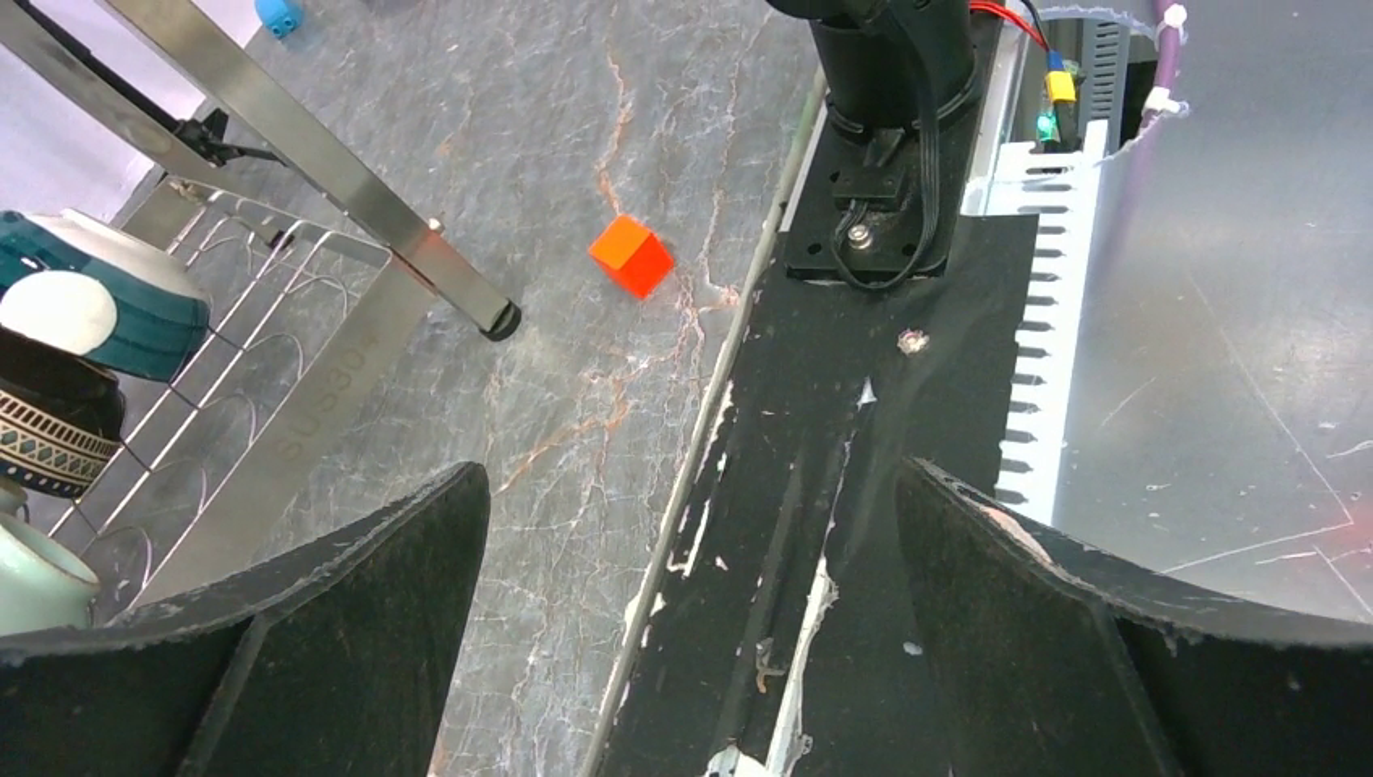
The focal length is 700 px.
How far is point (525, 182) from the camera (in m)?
0.425
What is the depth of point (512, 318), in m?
0.363
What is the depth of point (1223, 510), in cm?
20.3
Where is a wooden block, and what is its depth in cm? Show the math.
Location: (632, 254)
Opposite edges: (604, 231), (659, 280)
Span in the image = √((659 - 604)² + (280 - 231)²) = 74 px
Real span ≈ 3.5 cm
Distance = focal length · real span / span in the image = 700 · 3.5 / 74 = 33.1 cm
